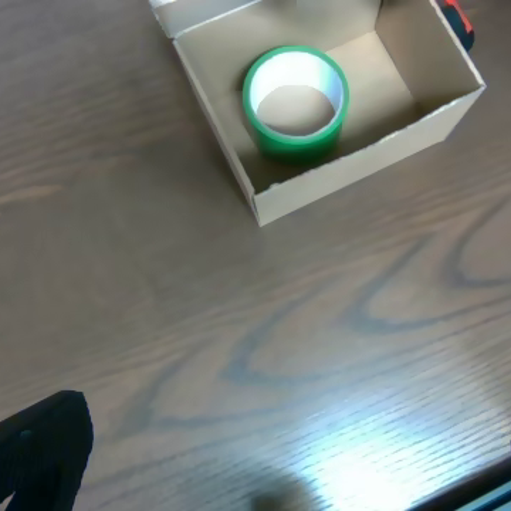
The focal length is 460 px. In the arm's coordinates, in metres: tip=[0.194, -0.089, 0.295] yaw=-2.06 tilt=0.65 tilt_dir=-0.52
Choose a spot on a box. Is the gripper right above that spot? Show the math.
Box: pixel (415, 83)
Going straight down, the gripper lands at: (287, 362)
Error right in the picture ≈ 0.113 m
Error up in the picture ≈ 0.252 m
Picture right, in the arm's axes = (cos(yaw), sin(yaw)) = (cos(-2.06), sin(-2.06)) = (-0.470, -0.883)
Picture up, in the arm's axes = (-sin(yaw), cos(yaw)) = (0.883, -0.470)
Move = error right × picture right + error up × picture up = 0.113 × (-0.470, -0.883) + 0.252 × (0.883, -0.470) = (0.169, -0.218) m
Goal = tip + move = (0.194, -0.089) + (0.169, -0.218) = (0.363, -0.307) m
Length of the move = √(0.169² + (-0.218)²) = 0.276 m
Lined up (within 0.02 m)? 0.276 ≥ 0.02, so no
